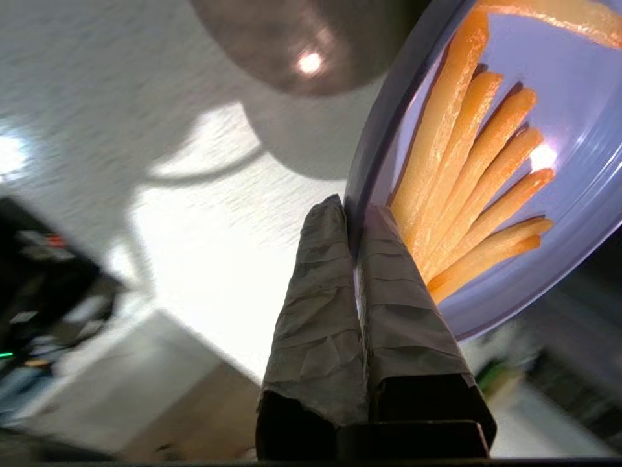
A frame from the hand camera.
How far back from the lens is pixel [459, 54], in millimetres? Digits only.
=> 126
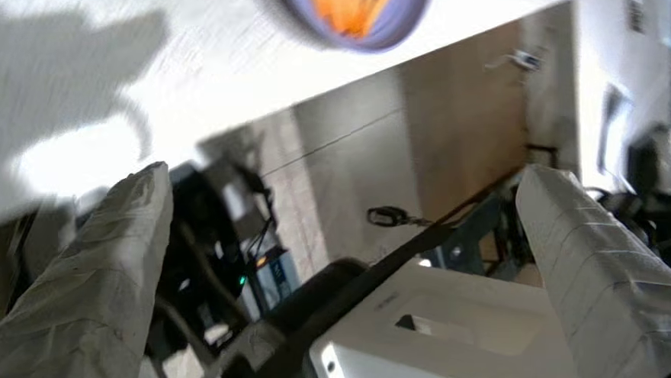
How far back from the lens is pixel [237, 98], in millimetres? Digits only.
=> 369
